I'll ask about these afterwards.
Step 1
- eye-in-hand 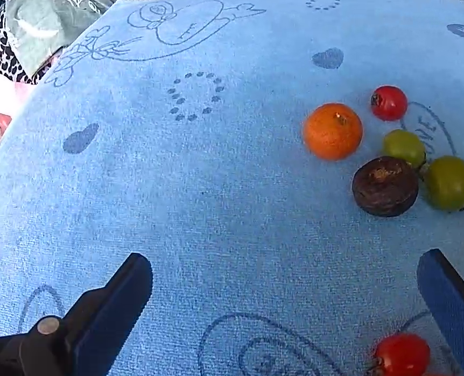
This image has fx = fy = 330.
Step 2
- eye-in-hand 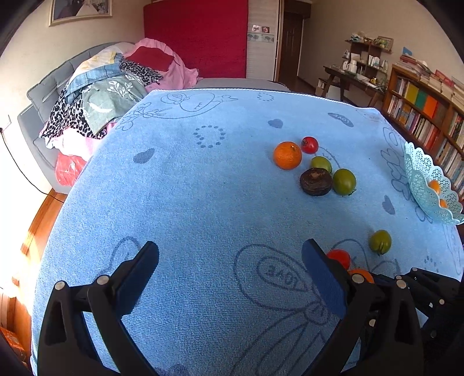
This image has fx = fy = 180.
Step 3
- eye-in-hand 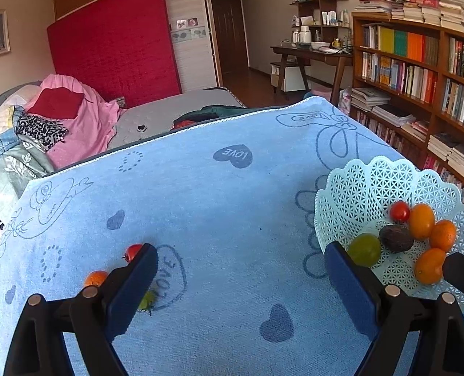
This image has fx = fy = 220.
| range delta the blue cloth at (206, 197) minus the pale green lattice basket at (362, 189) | 2.7in |
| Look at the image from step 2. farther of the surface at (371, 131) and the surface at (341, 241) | the surface at (371, 131) |
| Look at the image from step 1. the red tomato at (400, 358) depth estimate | 4.8in |
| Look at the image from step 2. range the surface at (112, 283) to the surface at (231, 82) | 84.4in |
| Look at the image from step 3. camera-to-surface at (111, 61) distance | 90.8in |
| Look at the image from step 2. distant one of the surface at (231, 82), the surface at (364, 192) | the surface at (231, 82) |
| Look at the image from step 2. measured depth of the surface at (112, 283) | 2.4in |
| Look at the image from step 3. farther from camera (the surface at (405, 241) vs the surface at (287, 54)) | the surface at (287, 54) |
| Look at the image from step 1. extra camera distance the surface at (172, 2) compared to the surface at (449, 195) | 10.7in |
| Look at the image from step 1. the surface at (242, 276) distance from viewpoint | 7.0in |
